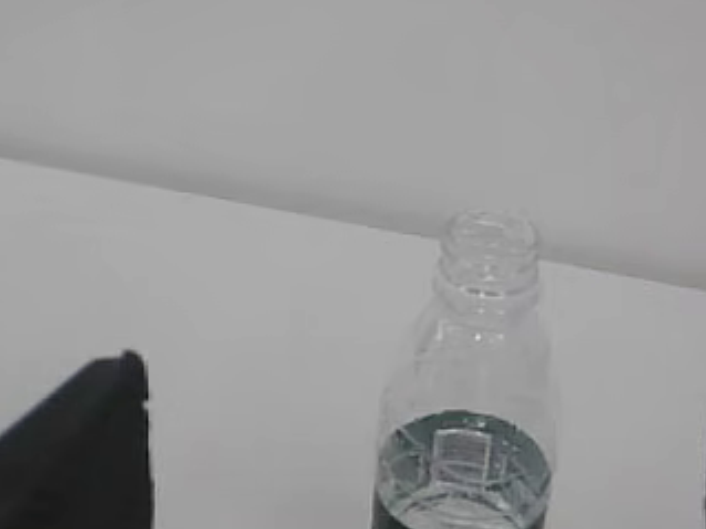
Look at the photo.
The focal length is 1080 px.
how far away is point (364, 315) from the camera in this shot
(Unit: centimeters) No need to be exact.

57 cm

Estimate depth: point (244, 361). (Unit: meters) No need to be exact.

0.54 m

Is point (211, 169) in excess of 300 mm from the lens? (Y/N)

Y

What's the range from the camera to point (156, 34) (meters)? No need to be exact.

0.64 m

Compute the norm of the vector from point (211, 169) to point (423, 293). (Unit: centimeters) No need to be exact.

17 cm

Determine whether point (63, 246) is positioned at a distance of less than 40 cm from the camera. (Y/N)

N

